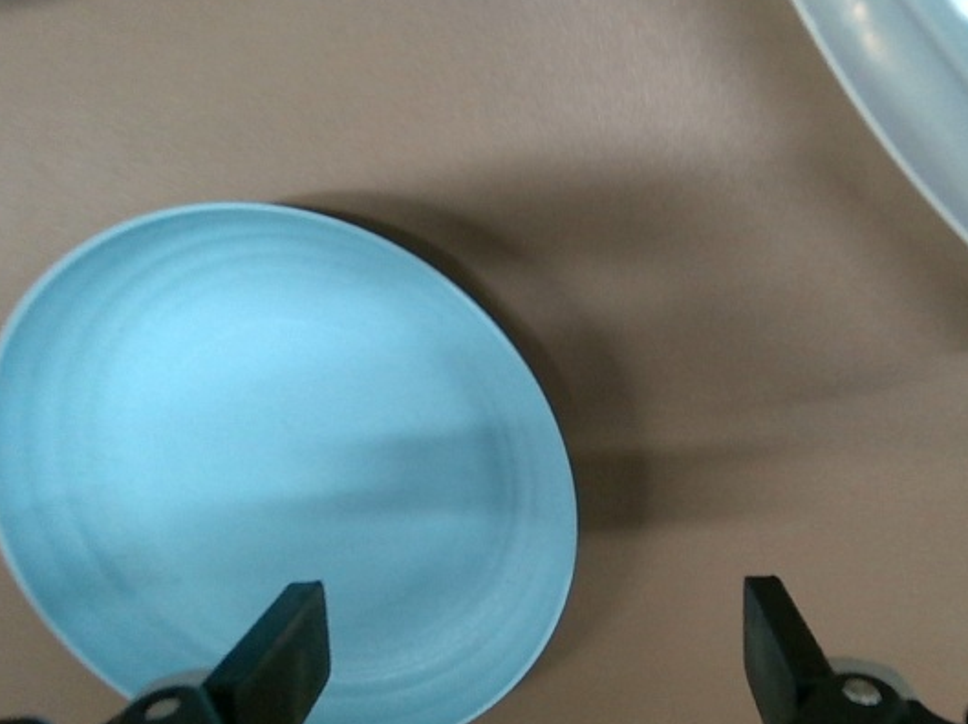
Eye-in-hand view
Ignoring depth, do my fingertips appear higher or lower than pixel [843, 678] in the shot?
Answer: higher
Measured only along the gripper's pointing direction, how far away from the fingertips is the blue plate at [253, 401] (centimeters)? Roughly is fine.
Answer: roughly 8 centimeters
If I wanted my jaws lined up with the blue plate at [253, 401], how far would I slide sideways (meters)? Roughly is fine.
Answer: 0.10 meters to the left
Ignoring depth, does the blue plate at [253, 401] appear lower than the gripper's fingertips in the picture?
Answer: no
